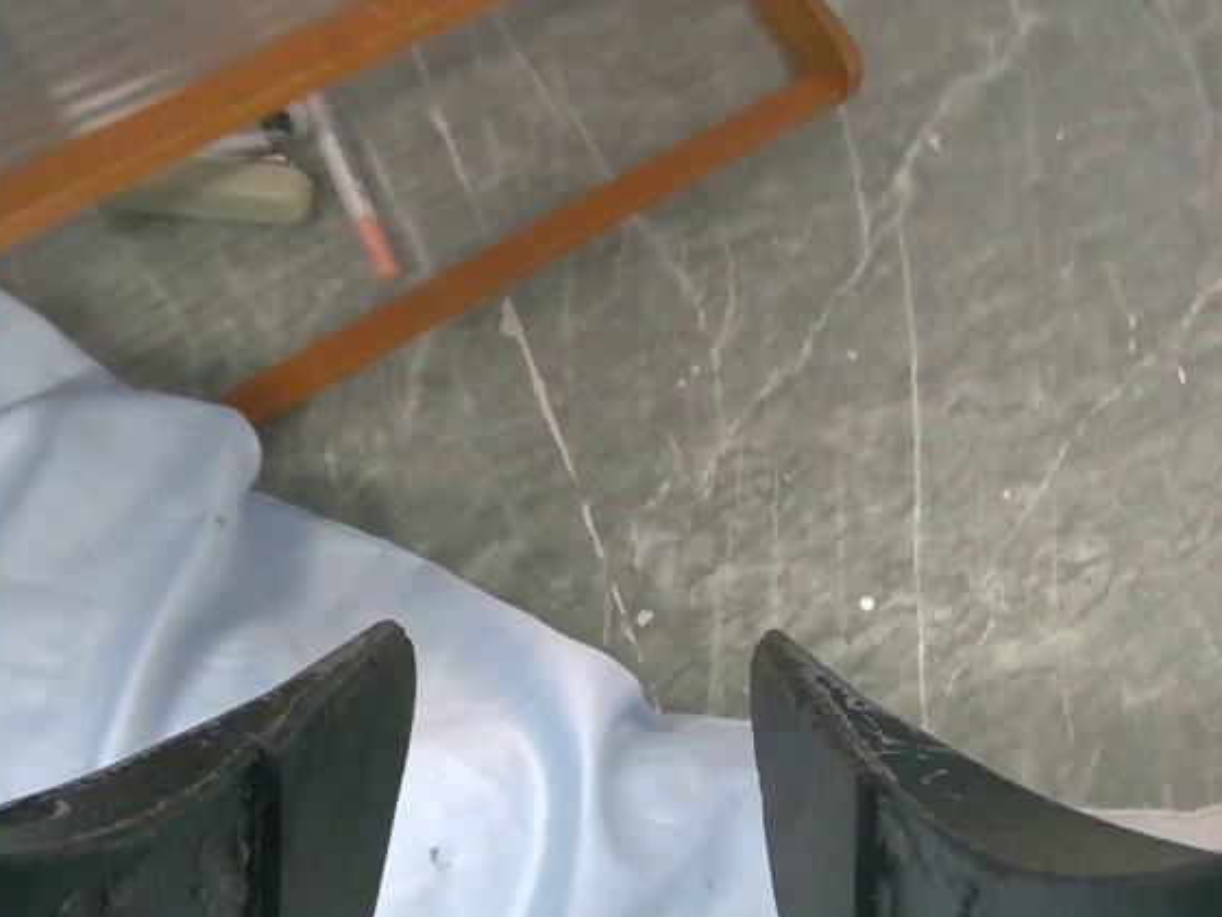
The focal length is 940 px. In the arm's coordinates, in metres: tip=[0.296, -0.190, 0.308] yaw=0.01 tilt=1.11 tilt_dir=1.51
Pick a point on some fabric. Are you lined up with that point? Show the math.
Fabric: pixel (7, 587)
Where the gripper would land if it went straight down: (537, 689)
Gap right in the image ≈ -0.180 m
Gap up in the image ≈ 0.033 m
Image right, in the arm's axes = (cos(yaw), sin(yaw)) = (cos(0.01), sin(0.01)) = (1.000, 0.010)
Image up, in the arm's axes = (-sin(yaw), cos(yaw)) = (-0.010, 1.000)
Move = gap right * image right + gap up * image up = -0.180 * (1.000, 0.010) + 0.033 * (-0.010, 1.000) = (-0.180, 0.031) m
Goal = tip + move = (0.296, -0.190) + (-0.180, 0.031) = (0.116, -0.159) m
Distance to move = sqrt((-0.180)^2 + 0.031^2) = 0.183 m
Lined up (within 0.02 m)? 0.183 >= 0.02, so no
